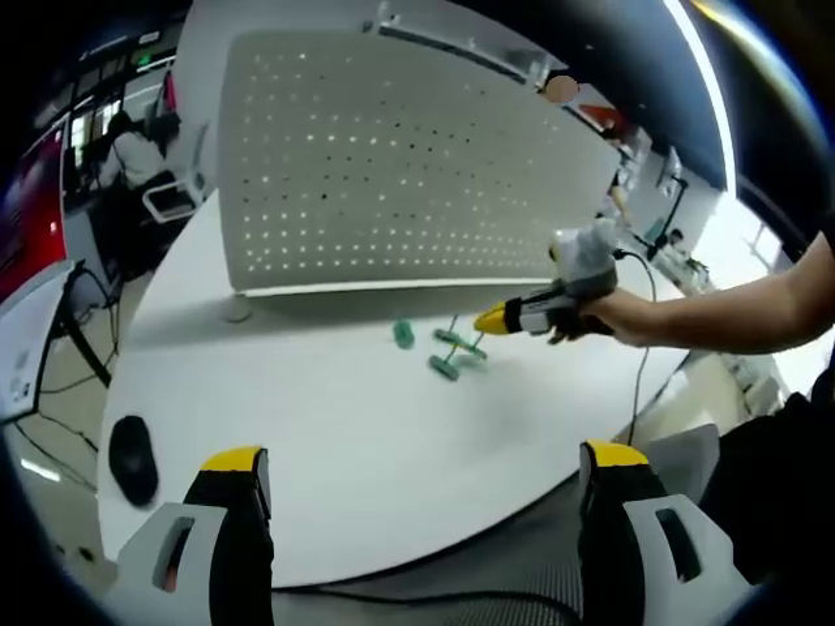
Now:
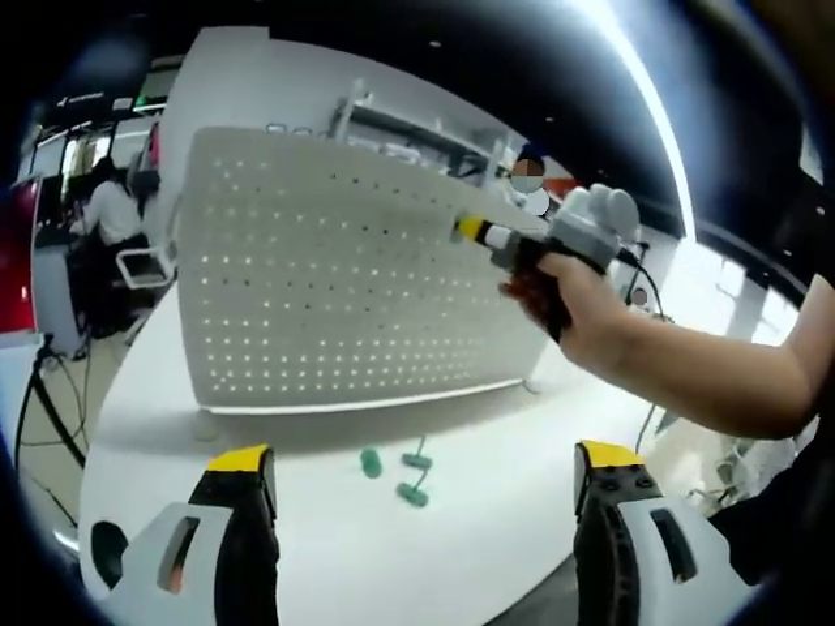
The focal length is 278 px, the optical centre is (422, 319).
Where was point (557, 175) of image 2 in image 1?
[595, 103]
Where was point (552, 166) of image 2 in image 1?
[590, 93]
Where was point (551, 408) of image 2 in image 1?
hidden
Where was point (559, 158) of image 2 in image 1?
[598, 87]
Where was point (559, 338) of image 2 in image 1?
moved
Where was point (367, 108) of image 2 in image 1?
[394, 29]
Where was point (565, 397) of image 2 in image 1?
hidden
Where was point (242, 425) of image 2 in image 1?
[275, 304]
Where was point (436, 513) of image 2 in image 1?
[465, 388]
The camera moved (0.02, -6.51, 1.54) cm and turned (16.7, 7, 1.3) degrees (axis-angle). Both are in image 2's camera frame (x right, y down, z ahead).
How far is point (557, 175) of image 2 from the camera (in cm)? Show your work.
In image 1: (595, 103)
Lens distortion: too large to triangulate
Depth ≈ 363.8 cm
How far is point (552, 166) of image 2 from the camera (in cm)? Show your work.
In image 1: (590, 93)
Lens distortion: too large to triangulate
Depth ≈ 356.8 cm
